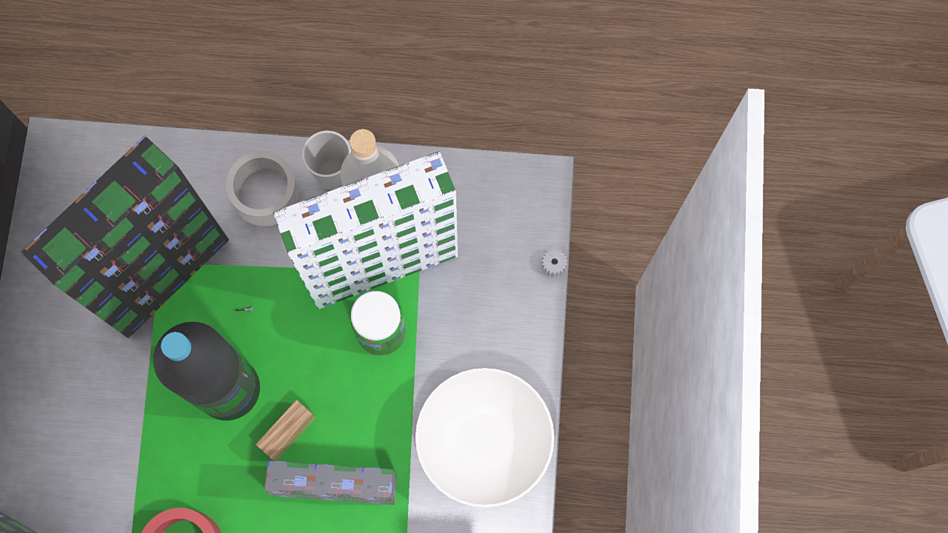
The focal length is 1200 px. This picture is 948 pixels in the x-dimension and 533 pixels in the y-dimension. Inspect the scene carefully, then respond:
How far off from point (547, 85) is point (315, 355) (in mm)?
1140

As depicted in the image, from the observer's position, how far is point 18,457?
162.6cm

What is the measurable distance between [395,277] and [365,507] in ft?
1.036

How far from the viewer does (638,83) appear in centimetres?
260.9

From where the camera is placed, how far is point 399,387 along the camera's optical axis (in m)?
1.651

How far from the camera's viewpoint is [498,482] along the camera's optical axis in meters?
1.608

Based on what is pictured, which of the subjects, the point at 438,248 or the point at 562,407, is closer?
the point at 438,248

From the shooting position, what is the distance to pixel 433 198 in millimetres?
1409

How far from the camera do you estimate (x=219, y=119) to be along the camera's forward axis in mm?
2582

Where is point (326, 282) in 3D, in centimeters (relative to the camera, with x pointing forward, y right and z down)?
(156.6, -19.2, 2.1)

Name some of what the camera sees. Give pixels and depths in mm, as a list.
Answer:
- bowl (484,437): 1632 mm
- gear (552,267): 1675 mm

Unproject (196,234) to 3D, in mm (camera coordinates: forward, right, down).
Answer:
(1594, -367, -43)

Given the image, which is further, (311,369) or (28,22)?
(28,22)

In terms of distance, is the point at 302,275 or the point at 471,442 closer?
the point at 302,275

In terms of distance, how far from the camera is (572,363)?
2.452 metres

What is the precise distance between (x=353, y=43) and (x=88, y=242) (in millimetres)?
1343

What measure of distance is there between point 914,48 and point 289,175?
1.587m

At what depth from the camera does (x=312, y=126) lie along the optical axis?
257.9 cm
